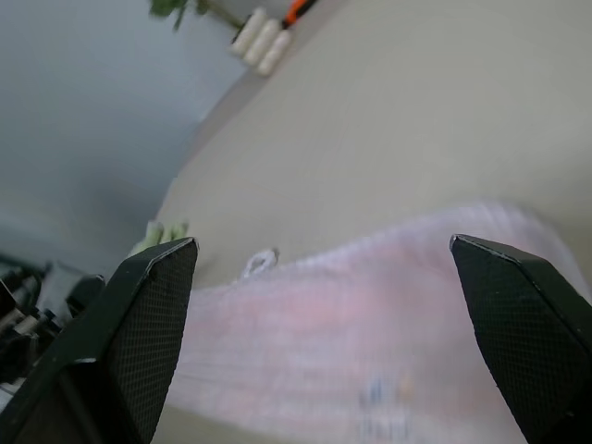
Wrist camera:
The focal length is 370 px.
Input: Distance of the spot at (297, 330) from the lens (inches)? No need to be exact. Answer in JSON.
Output: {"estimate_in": 10}
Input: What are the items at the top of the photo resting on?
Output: A pale tabletop
Input: Is the towel at (370, 343) further away from the camera than the spot at (527, 348)? Answer in JSON.
Output: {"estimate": true}
Input: Tell me the distance from the viewpoint to the spot at (166, 360). [inches] No need to be exact. Answer in JSON.
Output: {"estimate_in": 3}
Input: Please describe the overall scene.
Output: A blurry, tilted view shows a pale table with a soft pink item lying across the lower part. A white ribbed object with something green and something orange beside it sits near the top edge, and there is dark clutter beyond the table at the left. Two dark gripper fingers frame the lower corners.
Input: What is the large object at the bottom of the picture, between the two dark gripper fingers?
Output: It looks like a pale pink and white piece of cloth, possibly a towel.
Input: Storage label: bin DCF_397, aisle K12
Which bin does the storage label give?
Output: DCF_397
